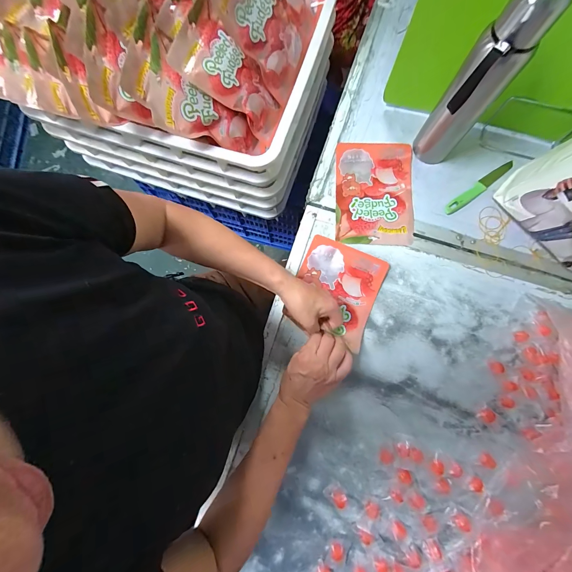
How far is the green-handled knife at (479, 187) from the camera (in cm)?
55.8
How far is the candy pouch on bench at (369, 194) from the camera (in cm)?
56.3
